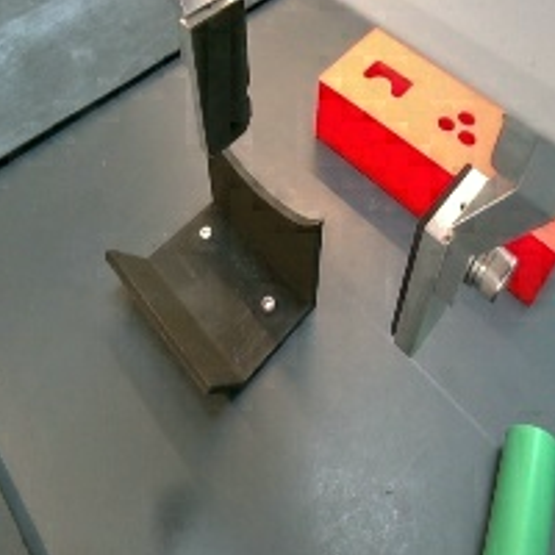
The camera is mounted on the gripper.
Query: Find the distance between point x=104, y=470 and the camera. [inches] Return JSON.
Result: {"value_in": 11.2}
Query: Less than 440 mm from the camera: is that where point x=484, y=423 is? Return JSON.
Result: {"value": true}
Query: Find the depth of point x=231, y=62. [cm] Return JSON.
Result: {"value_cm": 17.7}
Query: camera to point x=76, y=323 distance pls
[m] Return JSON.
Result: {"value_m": 0.338}
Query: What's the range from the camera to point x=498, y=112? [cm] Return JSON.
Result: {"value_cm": 37.5}
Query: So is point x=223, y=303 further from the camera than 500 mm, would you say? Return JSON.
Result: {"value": false}
